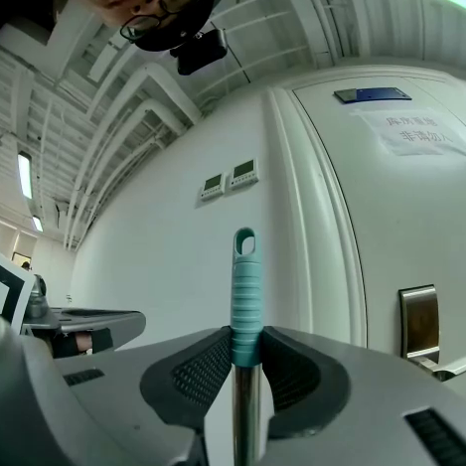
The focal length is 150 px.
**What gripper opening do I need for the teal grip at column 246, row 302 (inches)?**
0.8in.

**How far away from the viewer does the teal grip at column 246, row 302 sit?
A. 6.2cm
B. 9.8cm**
B

